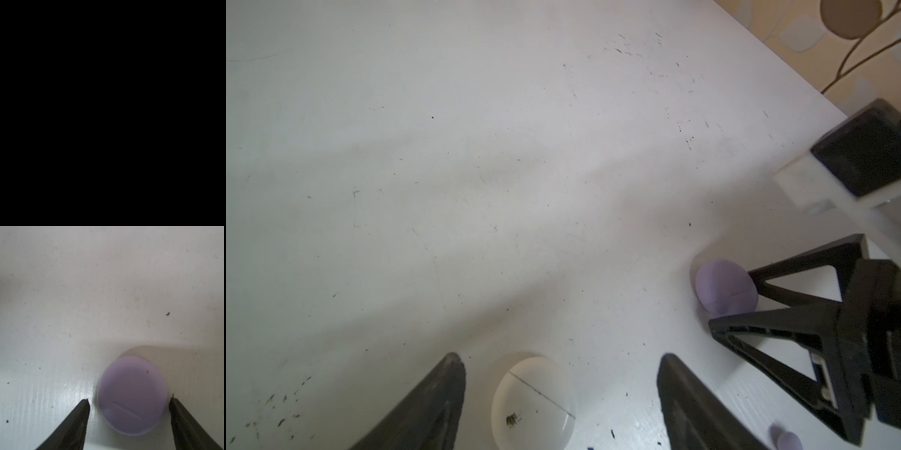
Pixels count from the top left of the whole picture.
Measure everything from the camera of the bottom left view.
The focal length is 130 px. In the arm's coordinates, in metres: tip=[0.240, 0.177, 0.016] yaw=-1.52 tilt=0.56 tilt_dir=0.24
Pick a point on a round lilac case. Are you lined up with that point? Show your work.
Round lilac case: pixel (132, 396)
Spot straight below the gripper: (127, 406)
Gap right in the image ≈ 0.005 m
Gap up in the image ≈ 0.010 m
Image right, in the arm's axes = (cos(yaw), sin(yaw)) = (cos(-1.52), sin(-1.52)) = (0.051, -0.999)
Image up, in the arm's axes = (-sin(yaw), cos(yaw)) = (0.999, 0.051)
Move = gap right · image right + gap up · image up = 0.005 · (0.051, -0.999) + 0.010 · (0.999, 0.051) = (0.010, -0.004) m
Target = tip + move = (0.240, 0.177) + (0.010, -0.004) = (0.250, 0.173) m
Length of the move = √(0.010² + (-0.004)²) = 0.011 m
Lined up (within 0.02 m)? 0.011 < 0.02, so yes
